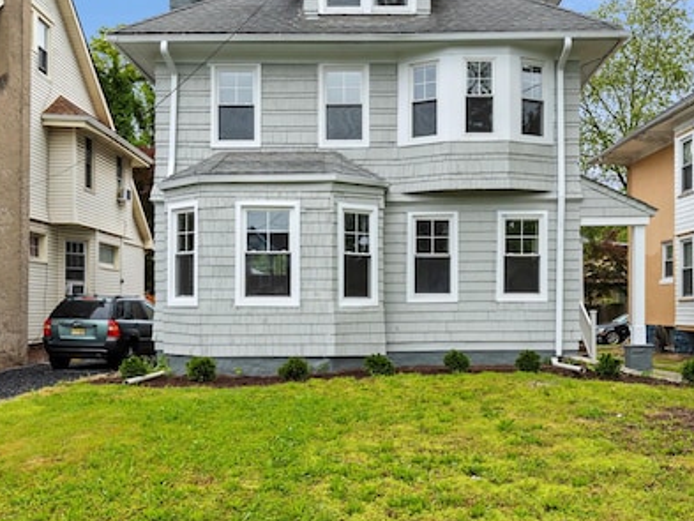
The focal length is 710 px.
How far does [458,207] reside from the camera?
13.3 m

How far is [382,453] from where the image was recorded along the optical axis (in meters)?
6.56

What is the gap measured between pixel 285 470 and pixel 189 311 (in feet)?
23.2

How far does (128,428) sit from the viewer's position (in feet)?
25.4

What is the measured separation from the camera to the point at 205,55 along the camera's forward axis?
1359cm

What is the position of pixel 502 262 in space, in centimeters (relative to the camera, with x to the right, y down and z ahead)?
(292, 3, 1327)

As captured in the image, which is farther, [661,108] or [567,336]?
[661,108]

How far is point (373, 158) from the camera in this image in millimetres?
13485

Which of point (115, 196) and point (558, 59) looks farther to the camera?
point (115, 196)

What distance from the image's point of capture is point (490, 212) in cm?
1330

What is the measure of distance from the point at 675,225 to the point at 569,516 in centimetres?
1759

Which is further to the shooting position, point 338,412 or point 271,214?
point 271,214

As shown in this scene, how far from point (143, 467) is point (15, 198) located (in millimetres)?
12482

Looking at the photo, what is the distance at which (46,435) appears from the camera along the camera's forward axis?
7.53 metres

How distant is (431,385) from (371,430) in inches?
125

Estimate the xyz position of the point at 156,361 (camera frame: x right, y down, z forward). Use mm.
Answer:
(-3524, 1866, 13347)

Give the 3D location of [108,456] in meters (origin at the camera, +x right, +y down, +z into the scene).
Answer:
(-2.14, 1.76, 6.49)

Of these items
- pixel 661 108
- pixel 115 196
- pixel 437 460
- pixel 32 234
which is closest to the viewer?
pixel 437 460

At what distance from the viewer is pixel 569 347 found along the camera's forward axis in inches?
524

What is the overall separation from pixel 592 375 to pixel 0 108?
1388 centimetres

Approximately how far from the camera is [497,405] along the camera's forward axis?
8881 mm

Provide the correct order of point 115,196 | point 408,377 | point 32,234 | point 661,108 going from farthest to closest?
point 661,108 > point 115,196 > point 32,234 > point 408,377

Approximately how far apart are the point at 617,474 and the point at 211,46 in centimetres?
1058
